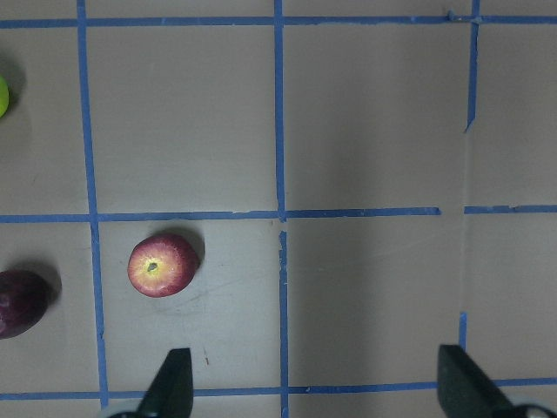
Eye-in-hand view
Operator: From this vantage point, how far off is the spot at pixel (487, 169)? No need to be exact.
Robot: Approximately 52 centimeters.
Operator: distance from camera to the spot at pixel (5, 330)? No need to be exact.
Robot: Approximately 45 centimeters.
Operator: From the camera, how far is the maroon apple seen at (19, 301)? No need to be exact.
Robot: Approximately 46 centimeters.
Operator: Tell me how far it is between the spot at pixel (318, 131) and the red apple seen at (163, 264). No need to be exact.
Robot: Approximately 25 centimeters.
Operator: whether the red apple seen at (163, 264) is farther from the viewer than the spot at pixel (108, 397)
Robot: Nope.
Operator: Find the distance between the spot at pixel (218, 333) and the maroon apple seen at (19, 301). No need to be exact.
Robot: Approximately 23 centimeters.
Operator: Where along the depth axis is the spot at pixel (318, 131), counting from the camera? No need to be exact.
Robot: Approximately 51 centimeters.
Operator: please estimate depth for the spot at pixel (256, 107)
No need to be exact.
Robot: Approximately 50 centimeters.
